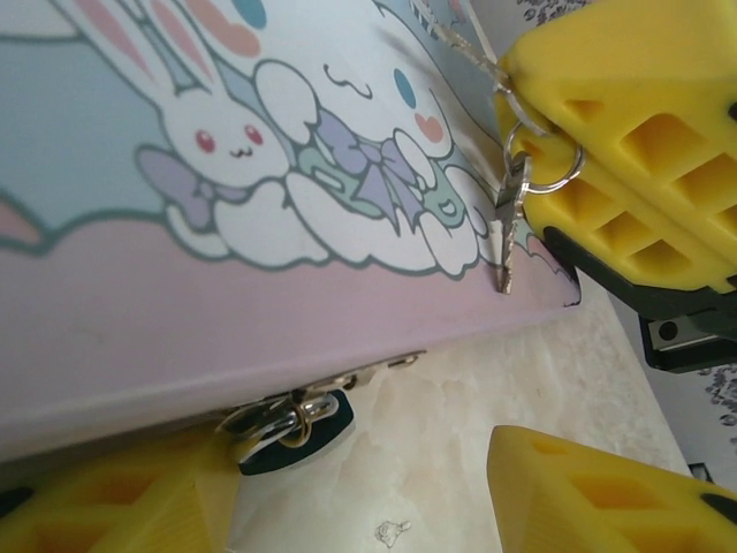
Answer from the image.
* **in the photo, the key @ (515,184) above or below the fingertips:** above
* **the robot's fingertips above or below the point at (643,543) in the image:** above
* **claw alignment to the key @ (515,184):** right 2.9cm, up 5.0cm
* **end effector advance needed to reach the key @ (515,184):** 1.8cm
